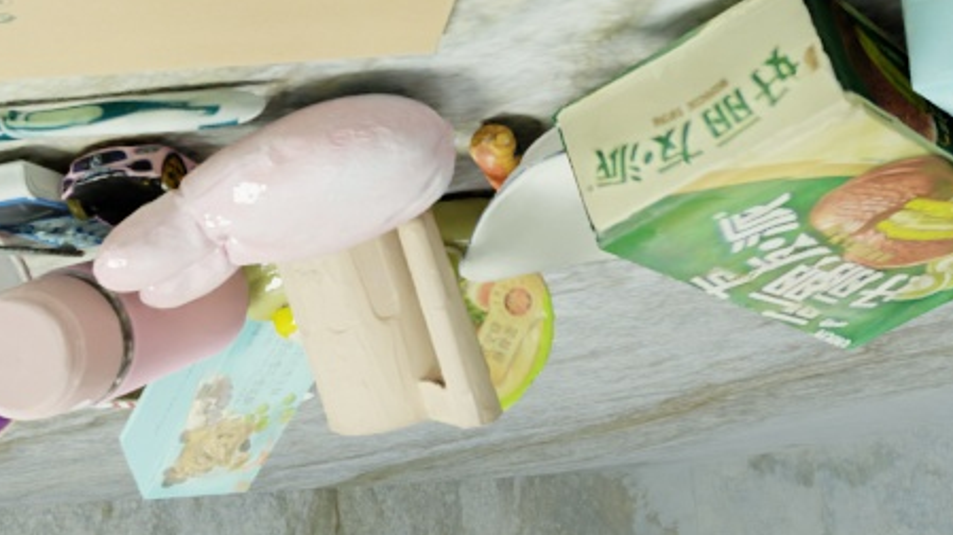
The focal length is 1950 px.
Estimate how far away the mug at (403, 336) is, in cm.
92.7
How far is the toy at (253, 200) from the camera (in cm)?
82.2
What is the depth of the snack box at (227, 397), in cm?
115.5
